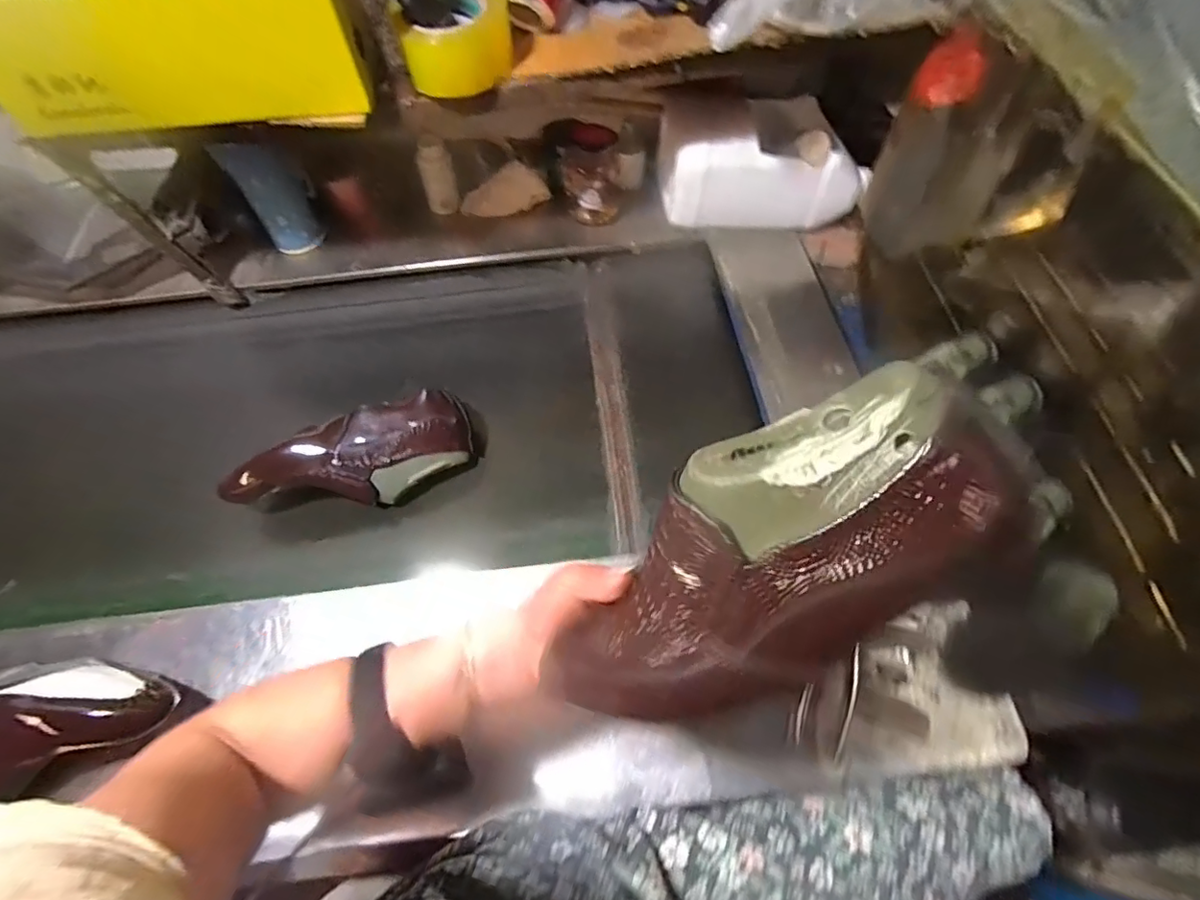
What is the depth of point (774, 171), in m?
0.755
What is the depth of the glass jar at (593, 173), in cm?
81.0
